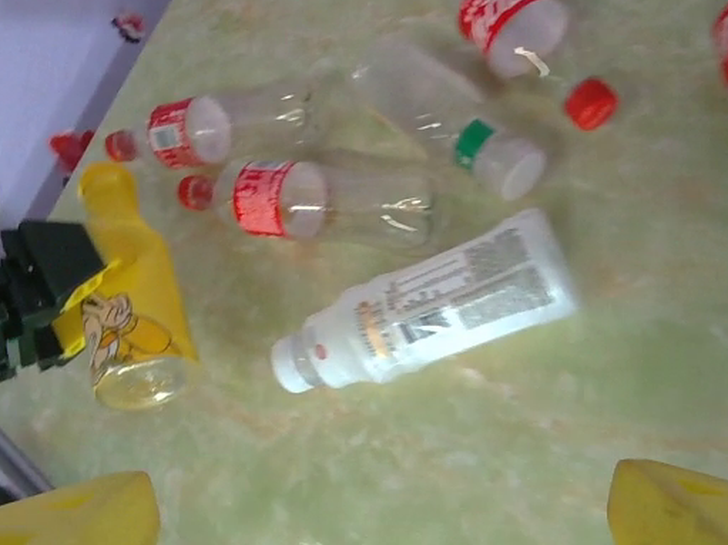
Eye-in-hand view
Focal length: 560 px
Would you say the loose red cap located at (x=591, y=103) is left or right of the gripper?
right

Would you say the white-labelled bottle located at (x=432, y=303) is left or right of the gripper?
right

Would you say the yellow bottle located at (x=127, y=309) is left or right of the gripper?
left

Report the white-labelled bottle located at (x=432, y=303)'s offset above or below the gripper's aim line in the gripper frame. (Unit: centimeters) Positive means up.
-7.9

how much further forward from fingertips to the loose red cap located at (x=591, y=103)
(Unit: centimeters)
29.2

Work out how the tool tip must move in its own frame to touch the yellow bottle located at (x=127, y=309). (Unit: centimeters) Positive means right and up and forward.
-15.9, -9.7, 24.5

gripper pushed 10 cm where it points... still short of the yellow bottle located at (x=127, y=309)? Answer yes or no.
Yes

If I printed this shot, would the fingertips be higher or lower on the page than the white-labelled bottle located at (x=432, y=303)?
Lower

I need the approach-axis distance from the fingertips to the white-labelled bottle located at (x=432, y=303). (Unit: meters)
0.219

